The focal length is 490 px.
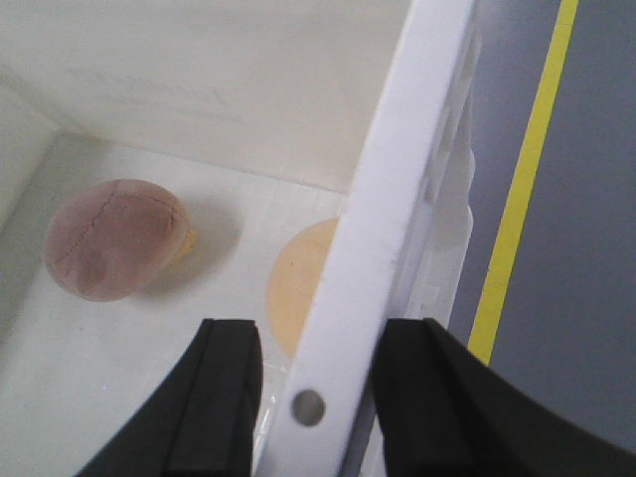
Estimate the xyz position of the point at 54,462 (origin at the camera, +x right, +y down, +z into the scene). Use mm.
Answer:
(-184, 168, 346)

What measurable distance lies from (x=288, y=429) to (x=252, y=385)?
0.037ft

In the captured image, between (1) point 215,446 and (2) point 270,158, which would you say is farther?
(2) point 270,158

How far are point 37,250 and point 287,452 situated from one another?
1.126 ft

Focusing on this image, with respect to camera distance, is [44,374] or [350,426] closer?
[350,426]

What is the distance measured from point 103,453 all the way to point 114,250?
29.7 centimetres

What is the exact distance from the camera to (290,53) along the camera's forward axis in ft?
0.722

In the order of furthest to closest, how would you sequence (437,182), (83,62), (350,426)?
(83,62)
(437,182)
(350,426)

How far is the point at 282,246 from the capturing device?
356 mm

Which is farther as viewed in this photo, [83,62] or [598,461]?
[83,62]

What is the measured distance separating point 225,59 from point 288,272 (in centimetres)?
16.2

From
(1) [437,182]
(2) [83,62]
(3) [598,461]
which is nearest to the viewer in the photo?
(3) [598,461]

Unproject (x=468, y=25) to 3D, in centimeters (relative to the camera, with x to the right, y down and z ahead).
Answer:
(3.5, -4.6, 11.6)

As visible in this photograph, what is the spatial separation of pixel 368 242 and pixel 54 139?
1.360 feet

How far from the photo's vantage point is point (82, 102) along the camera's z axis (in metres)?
0.364

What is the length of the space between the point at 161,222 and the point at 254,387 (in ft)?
0.918

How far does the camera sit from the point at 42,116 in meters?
0.425

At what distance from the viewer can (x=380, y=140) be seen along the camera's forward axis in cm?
11.0

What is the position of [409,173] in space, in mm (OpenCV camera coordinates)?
(20, -11, 106)

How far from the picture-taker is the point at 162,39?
251 millimetres

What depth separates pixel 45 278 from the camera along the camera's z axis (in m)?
0.356

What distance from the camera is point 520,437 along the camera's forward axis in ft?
0.226

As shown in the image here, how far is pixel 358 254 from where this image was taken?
10.2 centimetres
